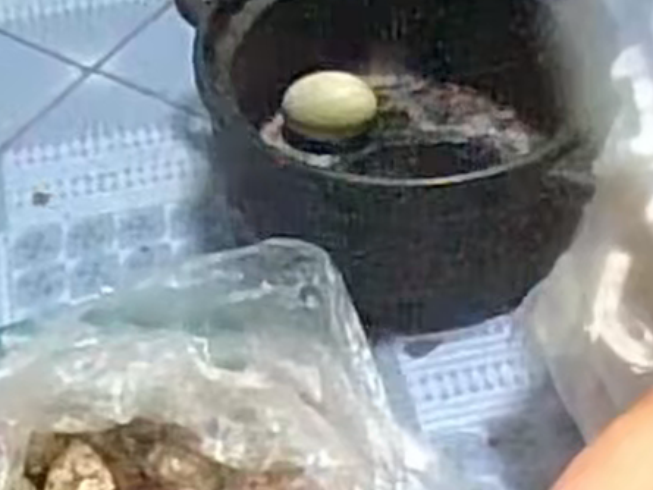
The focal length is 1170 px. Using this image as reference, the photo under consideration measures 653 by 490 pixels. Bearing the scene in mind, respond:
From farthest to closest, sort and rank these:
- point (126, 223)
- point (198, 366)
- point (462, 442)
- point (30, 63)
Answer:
point (30, 63), point (126, 223), point (462, 442), point (198, 366)

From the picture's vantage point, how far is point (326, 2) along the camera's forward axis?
30.30 inches

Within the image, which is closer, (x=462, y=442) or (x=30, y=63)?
(x=462, y=442)

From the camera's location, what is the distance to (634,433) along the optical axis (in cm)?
32.8

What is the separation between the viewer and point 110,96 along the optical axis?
84.3 cm

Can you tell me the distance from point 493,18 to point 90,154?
11.14 inches

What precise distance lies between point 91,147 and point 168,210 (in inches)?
3.36

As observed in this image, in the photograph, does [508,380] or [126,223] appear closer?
[508,380]

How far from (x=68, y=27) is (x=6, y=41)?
0.04 m

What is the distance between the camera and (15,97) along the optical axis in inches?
32.98

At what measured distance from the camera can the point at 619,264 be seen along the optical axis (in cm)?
54.0

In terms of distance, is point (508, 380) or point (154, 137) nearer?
point (508, 380)

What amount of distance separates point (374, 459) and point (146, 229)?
11.08 inches

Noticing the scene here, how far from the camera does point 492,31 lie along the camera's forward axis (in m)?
0.79

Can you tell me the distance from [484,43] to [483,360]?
0.23m

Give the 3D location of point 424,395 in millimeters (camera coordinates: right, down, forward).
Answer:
(56, 85, 658)

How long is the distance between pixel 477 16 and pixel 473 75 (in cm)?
4.2

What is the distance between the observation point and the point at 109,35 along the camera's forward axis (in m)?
0.88

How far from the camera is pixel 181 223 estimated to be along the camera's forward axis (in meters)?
0.75

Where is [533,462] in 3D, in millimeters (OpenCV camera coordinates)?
(113, 119, 626)

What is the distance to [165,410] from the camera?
0.57 metres

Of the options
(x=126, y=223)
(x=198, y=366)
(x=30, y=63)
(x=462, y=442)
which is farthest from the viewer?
(x=30, y=63)

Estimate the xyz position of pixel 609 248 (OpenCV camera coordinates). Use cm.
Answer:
(13.4, 0.2, 55.2)
